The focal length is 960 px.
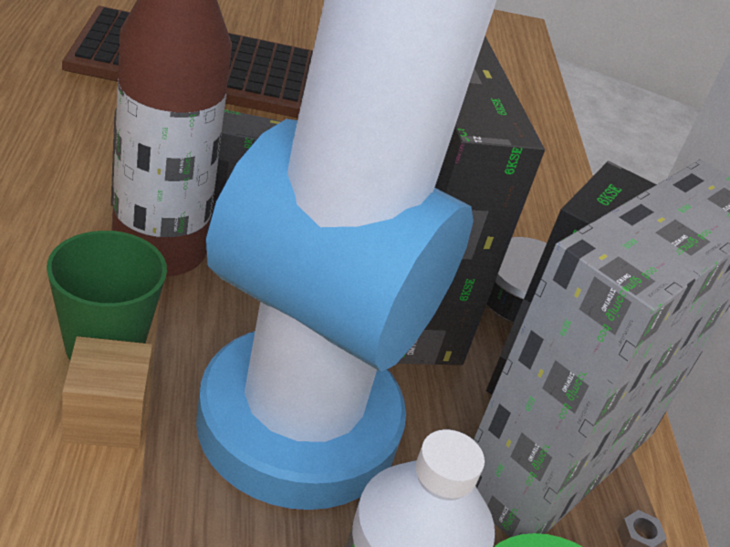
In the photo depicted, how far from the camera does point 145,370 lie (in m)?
0.609

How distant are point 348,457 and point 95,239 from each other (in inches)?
9.12

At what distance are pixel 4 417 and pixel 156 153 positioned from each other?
0.206m

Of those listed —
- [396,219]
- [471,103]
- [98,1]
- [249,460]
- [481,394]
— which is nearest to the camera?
[396,219]

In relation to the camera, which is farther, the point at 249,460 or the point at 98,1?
the point at 98,1

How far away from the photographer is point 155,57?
2.062 ft

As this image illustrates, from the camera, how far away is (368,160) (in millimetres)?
477

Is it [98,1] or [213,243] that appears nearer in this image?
[213,243]

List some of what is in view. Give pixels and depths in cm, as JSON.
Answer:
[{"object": "nut", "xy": [643, 526], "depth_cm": 64.7}, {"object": "block", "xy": [106, 393], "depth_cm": 58.8}, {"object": "cup", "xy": [105, 281], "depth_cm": 68.0}, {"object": "box", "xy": [605, 347], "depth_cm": 51.3}]

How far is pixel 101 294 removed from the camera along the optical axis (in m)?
0.686

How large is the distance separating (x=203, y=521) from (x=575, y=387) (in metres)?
0.240

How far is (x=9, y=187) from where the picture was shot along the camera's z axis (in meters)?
0.796

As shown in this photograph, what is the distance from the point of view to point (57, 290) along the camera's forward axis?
611 millimetres

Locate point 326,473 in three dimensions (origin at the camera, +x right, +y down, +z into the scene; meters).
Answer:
(-0.024, 0.124, 0.590)

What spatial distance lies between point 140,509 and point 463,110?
12.83 inches

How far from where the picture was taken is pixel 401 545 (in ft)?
1.484

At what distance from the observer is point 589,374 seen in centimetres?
52.8

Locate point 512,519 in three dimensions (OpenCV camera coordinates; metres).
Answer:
(0.095, 0.158, 0.615)
